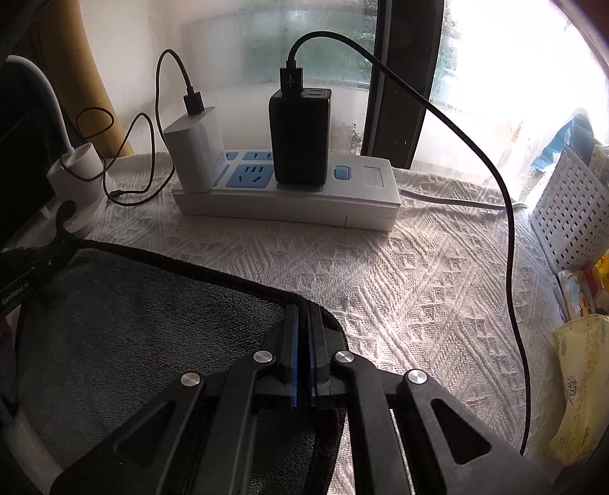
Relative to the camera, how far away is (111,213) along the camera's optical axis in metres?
0.19

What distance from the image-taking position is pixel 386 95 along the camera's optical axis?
0.24 m

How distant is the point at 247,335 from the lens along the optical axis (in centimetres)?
11.8

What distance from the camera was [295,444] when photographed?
0.278ft

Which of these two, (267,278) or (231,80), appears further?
(231,80)

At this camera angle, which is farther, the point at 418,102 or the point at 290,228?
the point at 418,102

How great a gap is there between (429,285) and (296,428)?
12.2cm

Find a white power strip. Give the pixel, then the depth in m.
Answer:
(289, 198), 0.165 m

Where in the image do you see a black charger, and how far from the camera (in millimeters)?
(301,133), 136 millimeters

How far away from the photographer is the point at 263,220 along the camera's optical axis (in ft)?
0.60

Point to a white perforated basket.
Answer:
(567, 213)

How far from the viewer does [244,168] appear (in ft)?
0.61

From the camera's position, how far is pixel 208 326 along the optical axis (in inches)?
4.73

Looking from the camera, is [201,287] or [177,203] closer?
[201,287]

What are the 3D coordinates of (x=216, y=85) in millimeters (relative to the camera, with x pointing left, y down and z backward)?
(144, -278, -306)

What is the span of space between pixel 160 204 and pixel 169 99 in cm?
29.8

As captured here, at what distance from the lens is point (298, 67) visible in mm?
110

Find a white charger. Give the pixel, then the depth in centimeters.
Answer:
(194,152), 14.2 centimeters

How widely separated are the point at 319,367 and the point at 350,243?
0.358 ft

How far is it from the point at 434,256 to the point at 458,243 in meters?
0.03

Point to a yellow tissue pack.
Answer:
(579,366)

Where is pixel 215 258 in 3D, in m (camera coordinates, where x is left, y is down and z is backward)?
(0.062, 0.006, -0.160)
